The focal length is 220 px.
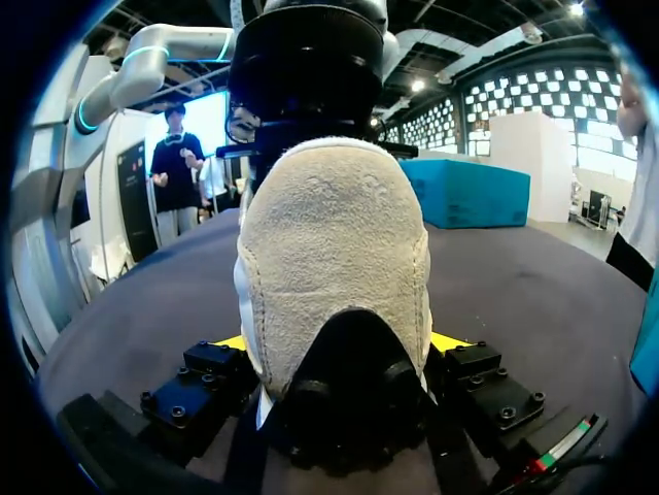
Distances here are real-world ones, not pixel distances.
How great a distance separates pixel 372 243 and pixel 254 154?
4.10 inches

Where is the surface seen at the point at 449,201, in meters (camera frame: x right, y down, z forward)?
(0.203, -0.099, 0.374)

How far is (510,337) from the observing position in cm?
12.4

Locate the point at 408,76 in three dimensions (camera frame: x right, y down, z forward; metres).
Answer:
(1.779, -4.875, 4.328)

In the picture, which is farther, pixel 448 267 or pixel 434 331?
pixel 448 267

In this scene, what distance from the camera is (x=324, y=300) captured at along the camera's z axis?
0.062m

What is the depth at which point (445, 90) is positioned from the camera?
449.1cm

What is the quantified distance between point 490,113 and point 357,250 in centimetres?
650.0

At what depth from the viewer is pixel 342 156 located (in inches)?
2.51

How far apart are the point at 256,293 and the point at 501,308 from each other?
20.3 cm

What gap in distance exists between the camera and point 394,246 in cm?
6.7

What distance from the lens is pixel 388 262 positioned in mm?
66

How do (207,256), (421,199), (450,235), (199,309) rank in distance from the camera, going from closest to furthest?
(199,309) → (207,256) → (450,235) → (421,199)

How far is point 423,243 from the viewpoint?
72 millimetres

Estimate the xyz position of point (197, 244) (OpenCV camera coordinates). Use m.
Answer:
(-0.314, -0.018, 0.388)

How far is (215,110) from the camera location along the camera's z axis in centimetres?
143.3

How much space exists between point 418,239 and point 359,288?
2.7 centimetres

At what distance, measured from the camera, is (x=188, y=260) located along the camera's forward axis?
30.7 cm

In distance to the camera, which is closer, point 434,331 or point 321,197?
point 321,197

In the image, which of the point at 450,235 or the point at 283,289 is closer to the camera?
the point at 283,289

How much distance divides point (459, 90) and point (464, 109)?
70.2 centimetres

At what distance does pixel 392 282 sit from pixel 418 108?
8046 mm

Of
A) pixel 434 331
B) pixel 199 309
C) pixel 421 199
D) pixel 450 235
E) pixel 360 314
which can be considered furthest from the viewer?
pixel 421 199
